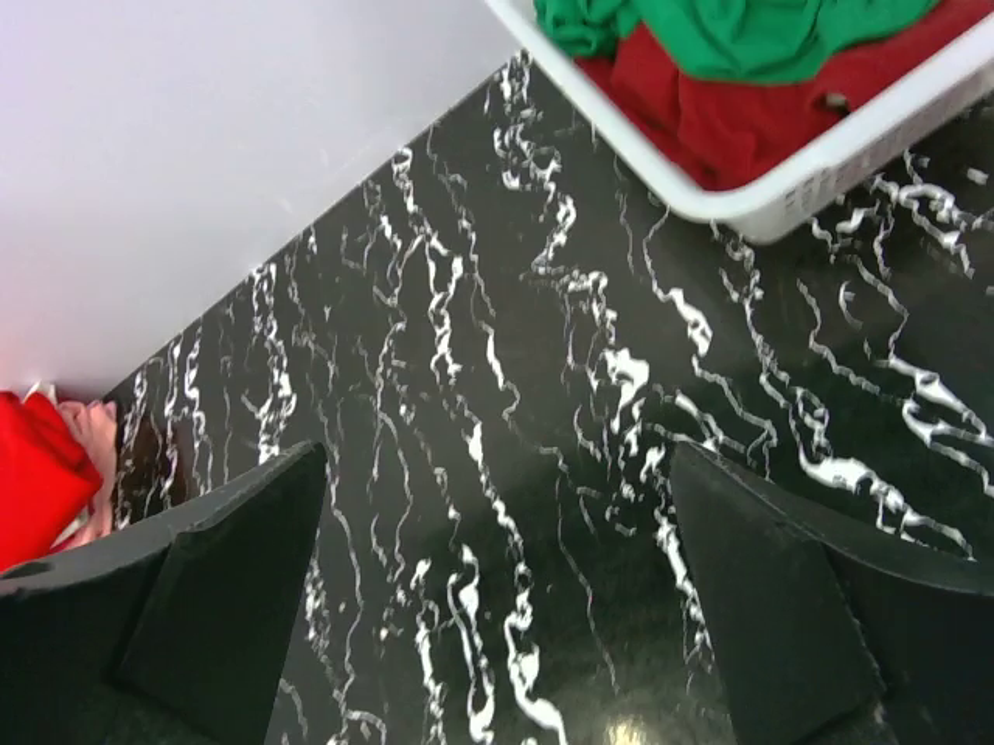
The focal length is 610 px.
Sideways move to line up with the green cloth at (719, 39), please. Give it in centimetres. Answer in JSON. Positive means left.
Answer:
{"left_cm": -12.5}
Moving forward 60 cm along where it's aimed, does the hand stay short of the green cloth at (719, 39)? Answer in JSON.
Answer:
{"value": false}
